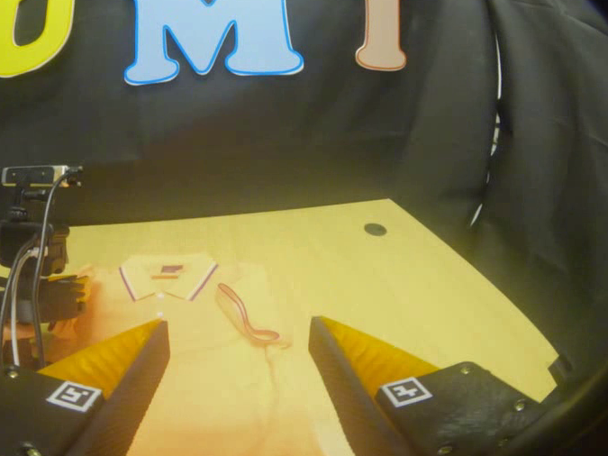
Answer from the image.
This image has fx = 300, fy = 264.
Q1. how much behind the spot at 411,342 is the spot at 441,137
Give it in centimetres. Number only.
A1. 28.9

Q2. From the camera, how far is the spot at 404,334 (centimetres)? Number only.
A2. 39.5

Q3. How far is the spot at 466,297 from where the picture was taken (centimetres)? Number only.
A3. 46.6

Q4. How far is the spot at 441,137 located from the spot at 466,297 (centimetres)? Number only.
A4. 45.9

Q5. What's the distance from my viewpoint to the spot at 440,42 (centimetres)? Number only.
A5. 53.8

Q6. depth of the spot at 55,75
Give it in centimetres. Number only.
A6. 32.2

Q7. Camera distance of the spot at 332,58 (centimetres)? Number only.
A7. 49.7

